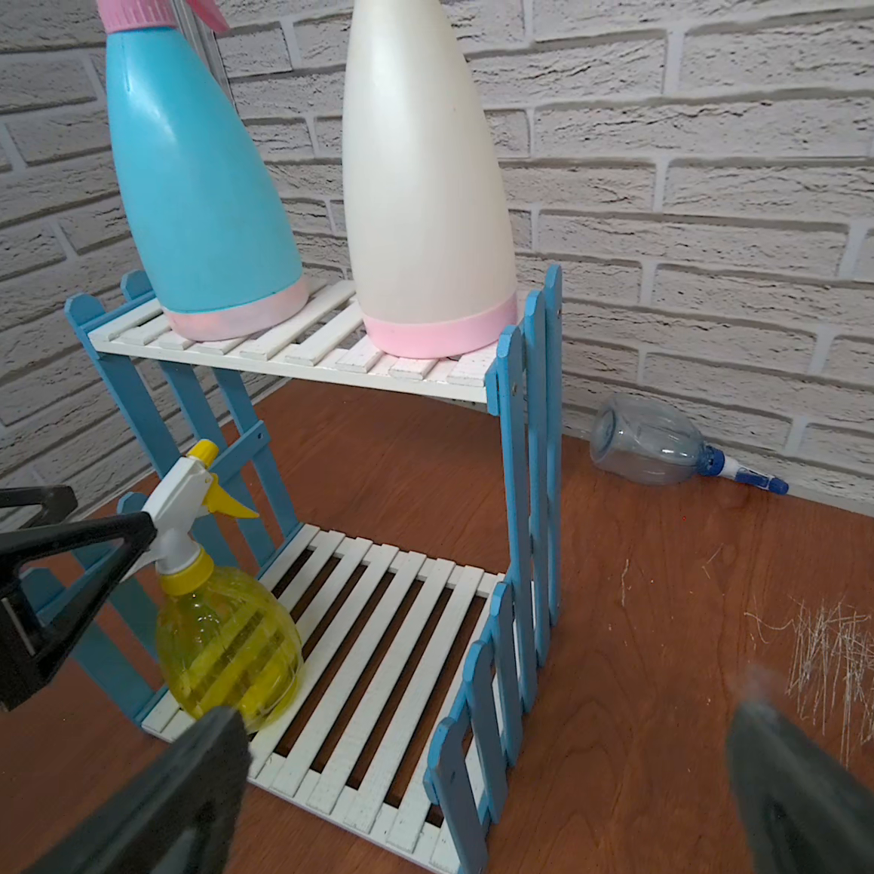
If a robot misplaced the cream teardrop bottle seen at x=429, y=231 onto the yellow bottle seen at x=228, y=642's location, which direction in the image fixes it, right or left?
right

Were the yellow bottle seen at x=228, y=642 swapped with the cream teardrop bottle seen at x=429, y=231, would the yellow bottle seen at x=228, y=642 move toward the right side of the frame?
yes

Stretching a string straight from the camera to each, which of the yellow bottle seen at x=228, y=642 or the cream teardrop bottle seen at x=429, y=231 needs less string?
the cream teardrop bottle

Would turning the camera right swing it away from or toward the light-blue container seen at x=197, y=193?
away from

